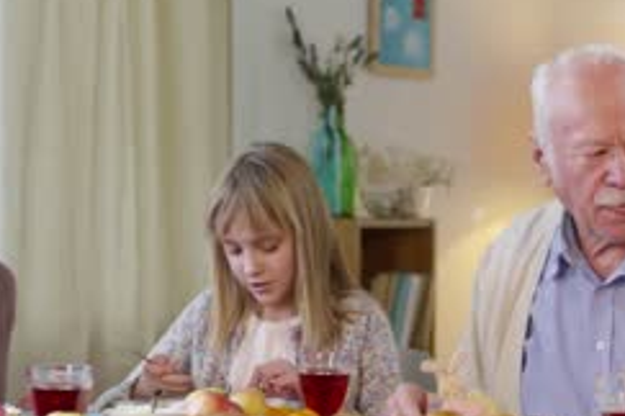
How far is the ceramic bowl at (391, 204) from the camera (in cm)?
581.6
